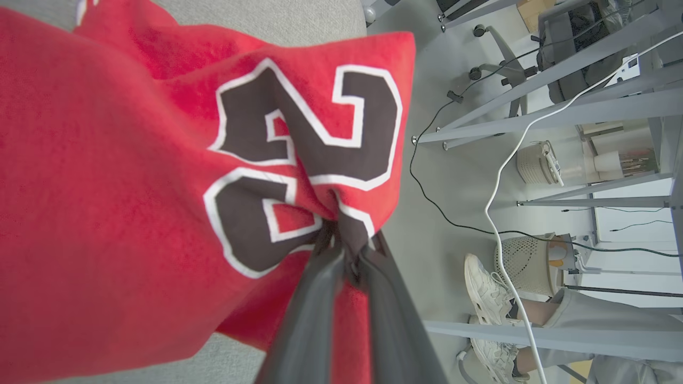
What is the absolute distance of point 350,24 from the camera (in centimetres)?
30.9
